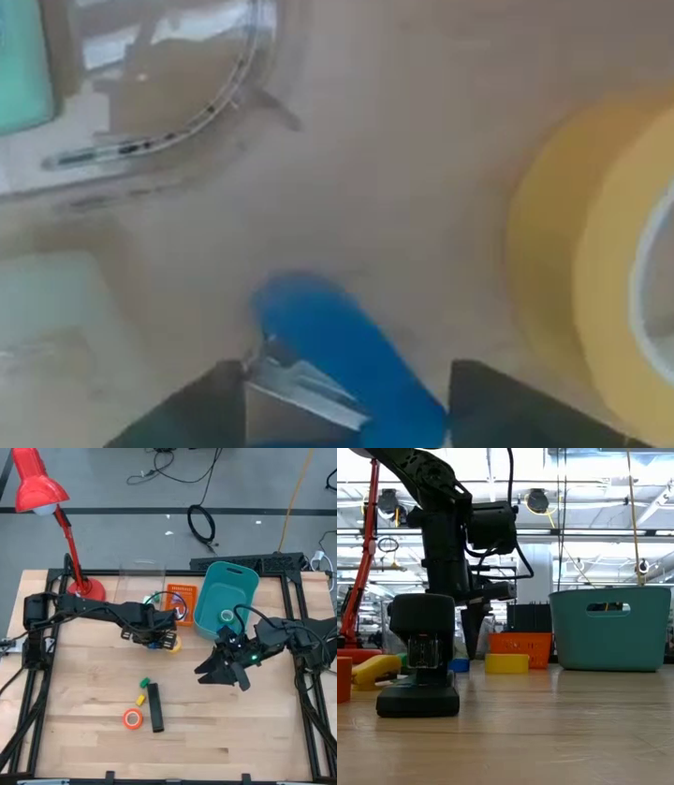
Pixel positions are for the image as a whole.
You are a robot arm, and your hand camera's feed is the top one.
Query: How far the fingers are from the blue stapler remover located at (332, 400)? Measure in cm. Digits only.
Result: 0.3
